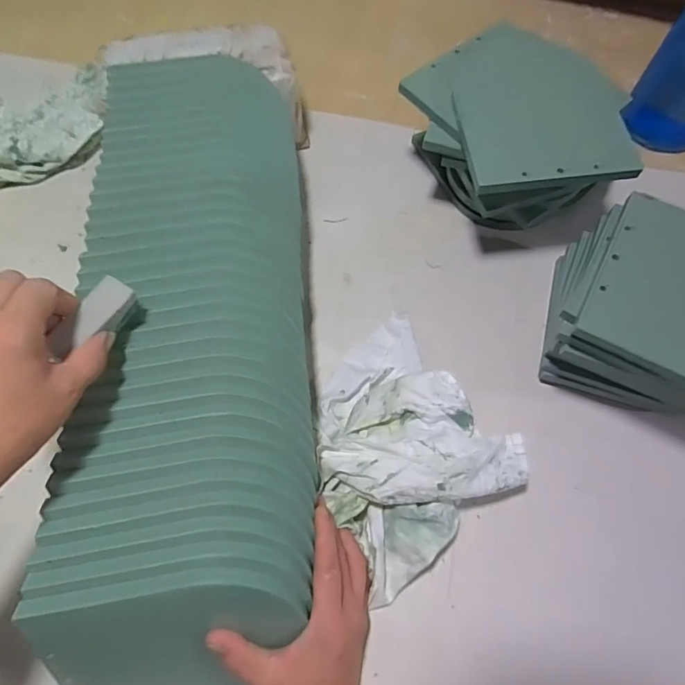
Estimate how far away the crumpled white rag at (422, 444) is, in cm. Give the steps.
Edges: (369, 606), (528, 466)
Physical span ≈ 19.1 cm
Span in pixels = sqrt((528 - 369)^2 + (606 - 466)^2) = 212 px
Focal length ≈ 470 px
Distance from the camera = focal length * physical span / span in pixels = 470 * 19.1 / 212 = 42.3 cm
